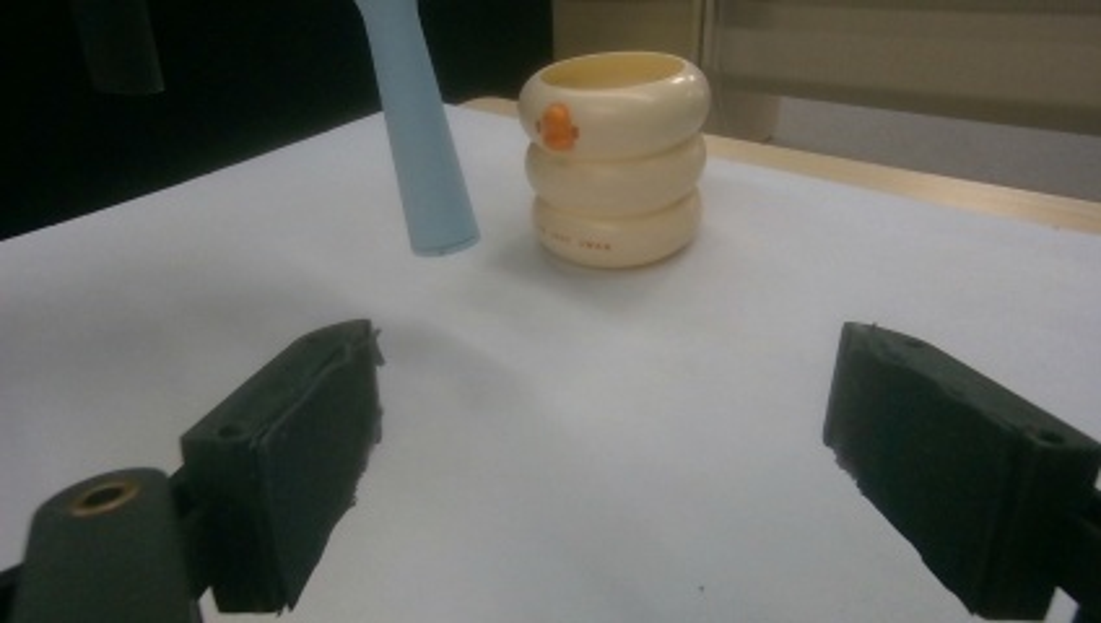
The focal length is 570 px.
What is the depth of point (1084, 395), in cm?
22.2
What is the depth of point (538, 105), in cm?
28.6
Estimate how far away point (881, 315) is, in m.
0.272
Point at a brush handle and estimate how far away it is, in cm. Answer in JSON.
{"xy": [419, 128], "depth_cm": 22.8}
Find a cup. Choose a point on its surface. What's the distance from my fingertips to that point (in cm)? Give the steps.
Where the fingertips would meet: at (594, 344), depth ≈ 11.2 cm
Cup: at (619, 157), depth ≈ 28.2 cm
Ahead = object depth - fingertip depth = 28.2 - 11.2 = 17.0 cm
Right of the fingertips ≈ 2.6 cm
Down from the fingertips ≈ -8.4 cm
Distance = √(ahead² + right² + down²) = √(17.0² + 2.6² + (-8.4)²) = 19.1 cm
